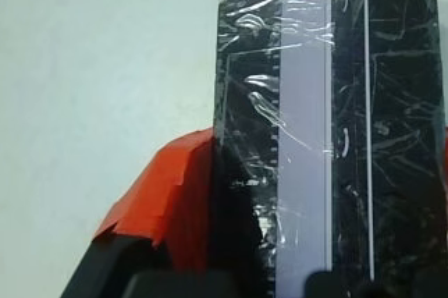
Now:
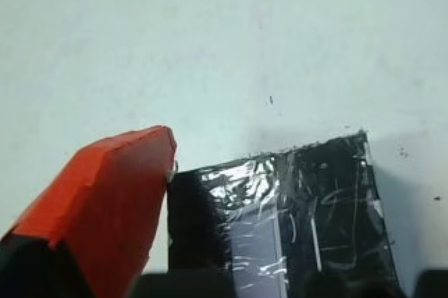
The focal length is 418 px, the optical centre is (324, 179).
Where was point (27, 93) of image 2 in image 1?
out of view
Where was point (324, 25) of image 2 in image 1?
out of view
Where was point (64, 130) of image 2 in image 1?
out of view
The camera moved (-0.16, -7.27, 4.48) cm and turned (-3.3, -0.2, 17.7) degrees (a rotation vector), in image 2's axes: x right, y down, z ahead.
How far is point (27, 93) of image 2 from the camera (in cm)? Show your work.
In image 1: out of view, so can't triangulate
Depth by eye: about 17.9 cm
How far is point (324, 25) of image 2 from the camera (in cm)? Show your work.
In image 1: out of view, so can't triangulate
Depth by eye: about 16.1 cm
